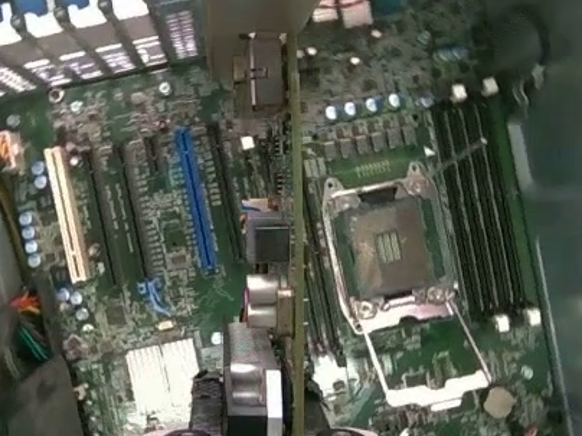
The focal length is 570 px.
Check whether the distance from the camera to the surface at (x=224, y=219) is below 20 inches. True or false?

True.

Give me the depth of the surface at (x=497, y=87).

Maybe 14 inches.

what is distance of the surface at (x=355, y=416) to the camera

Estimated at 15 inches.

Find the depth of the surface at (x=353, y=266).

Somewhere near 15 inches.

